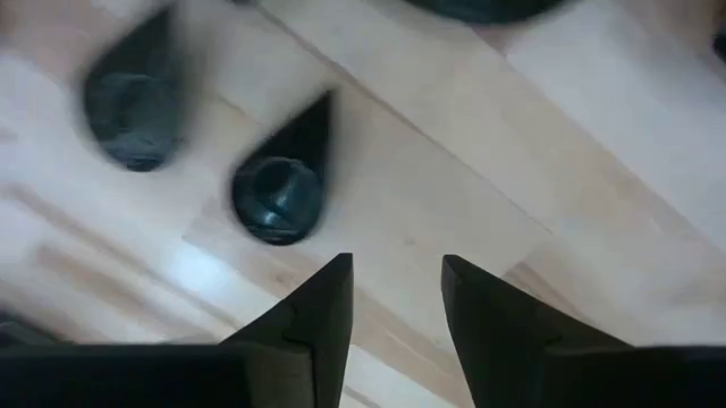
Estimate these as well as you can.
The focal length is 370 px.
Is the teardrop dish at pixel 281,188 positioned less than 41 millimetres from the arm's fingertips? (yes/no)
no
